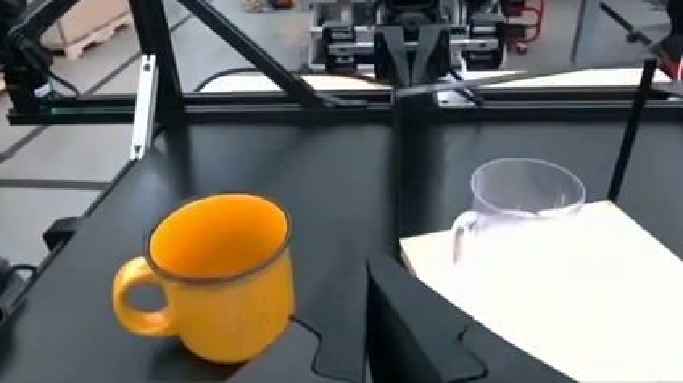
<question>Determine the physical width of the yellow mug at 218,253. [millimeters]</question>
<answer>127 millimeters</answer>
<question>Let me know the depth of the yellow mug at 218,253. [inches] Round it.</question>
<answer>17 inches</answer>
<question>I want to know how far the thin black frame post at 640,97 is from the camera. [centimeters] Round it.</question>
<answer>41 centimeters</answer>
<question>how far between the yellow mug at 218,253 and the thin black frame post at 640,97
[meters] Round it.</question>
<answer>0.36 meters</answer>
